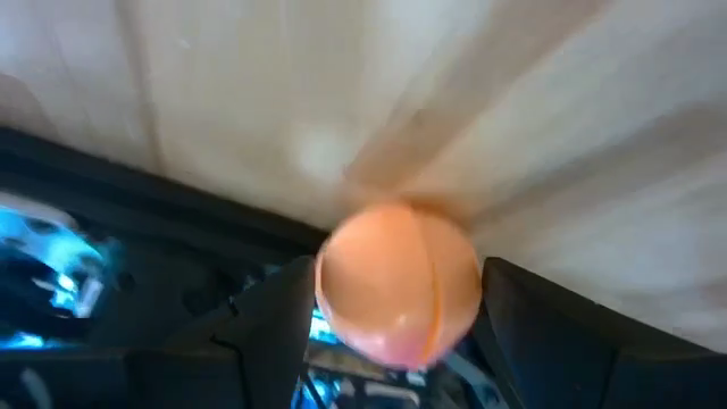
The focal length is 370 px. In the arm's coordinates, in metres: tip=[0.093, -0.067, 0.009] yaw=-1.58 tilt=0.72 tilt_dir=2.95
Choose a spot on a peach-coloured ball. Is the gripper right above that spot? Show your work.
Peach-coloured ball: at (398, 284)
Going straight down, the gripper lands at: (400, 272)
Error right in the picture ≈ -0.001 m
Error up in the picture ≈ 0.002 m
Picture right, in the arm's axes = (cos(yaw), sin(yaw)) = (cos(-1.58), sin(-1.58)) = (-0.009, -1.000)
Picture up, in the arm's axes = (-sin(yaw), cos(yaw)) = (1.000, -0.009)
Move = error right · picture right + error up · picture up = -0.001 · (-0.009, -1.000) + 0.002 · (1.000, -0.009) = (0.002, 0.001) m
Target = tip + move = (0.093, -0.067) + (0.002, 0.001) = (0.095, -0.066) m
Length of the move = √(0.002² + 0.001²) = 0.002 m
Lined up (within 0.02 m)? 0.002 < 0.02, so yes
